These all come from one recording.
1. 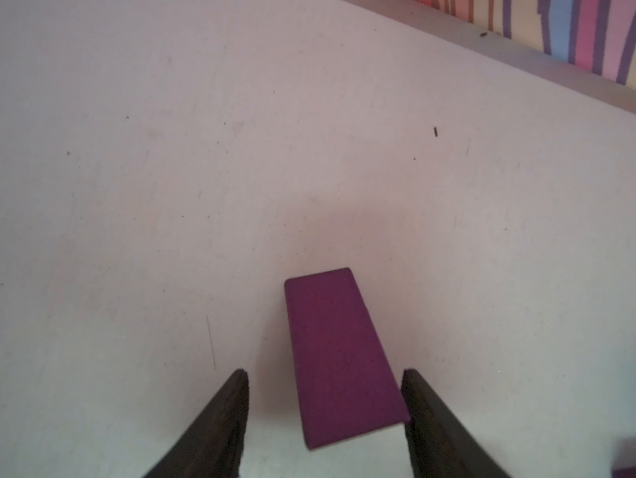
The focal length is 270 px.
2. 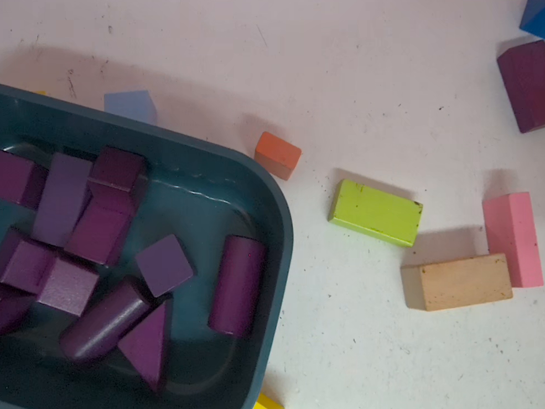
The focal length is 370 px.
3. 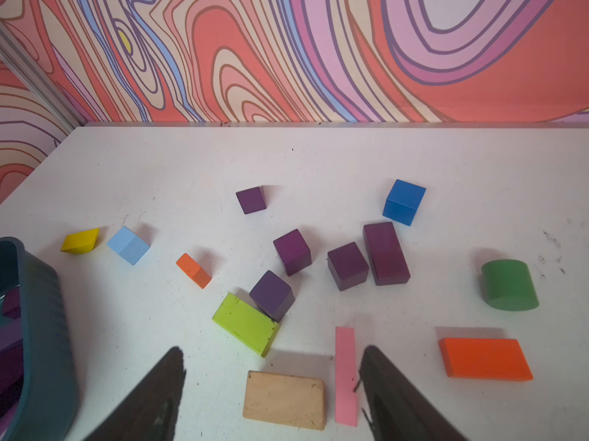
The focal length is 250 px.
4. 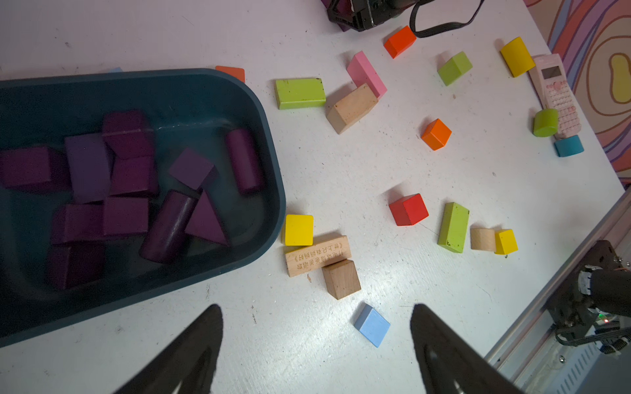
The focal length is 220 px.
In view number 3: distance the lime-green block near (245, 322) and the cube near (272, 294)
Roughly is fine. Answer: roughly 4 cm
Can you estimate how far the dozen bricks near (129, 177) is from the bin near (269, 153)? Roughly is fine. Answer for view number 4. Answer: roughly 13 cm
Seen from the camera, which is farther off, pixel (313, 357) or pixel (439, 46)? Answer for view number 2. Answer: pixel (439, 46)
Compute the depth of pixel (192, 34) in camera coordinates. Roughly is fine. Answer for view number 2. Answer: roughly 30 cm
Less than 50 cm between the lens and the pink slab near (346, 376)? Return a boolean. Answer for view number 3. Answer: true
